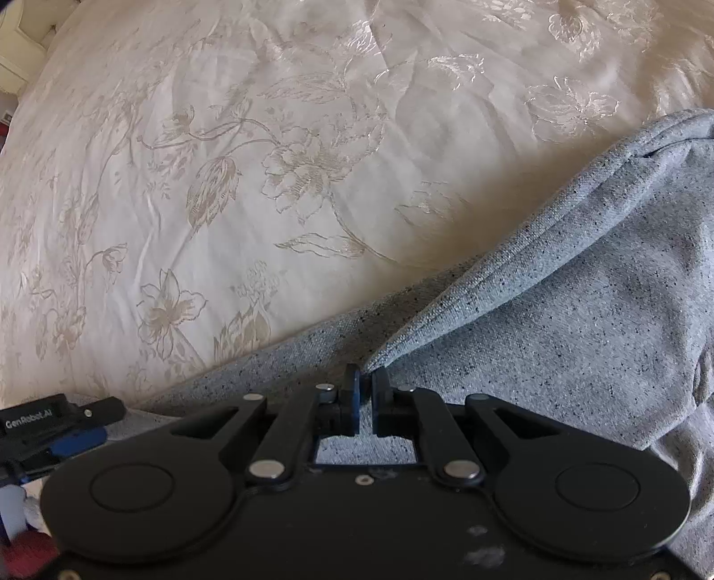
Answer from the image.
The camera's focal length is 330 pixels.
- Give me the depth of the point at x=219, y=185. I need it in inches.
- 8.2 inches
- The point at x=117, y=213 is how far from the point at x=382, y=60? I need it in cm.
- 26.0 centimeters
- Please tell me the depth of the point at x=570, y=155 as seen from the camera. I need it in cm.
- 16.0 centimeters
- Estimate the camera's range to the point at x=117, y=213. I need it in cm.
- 23.6 centimeters
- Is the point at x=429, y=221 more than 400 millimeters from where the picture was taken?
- no
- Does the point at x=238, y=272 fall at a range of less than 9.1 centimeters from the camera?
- no
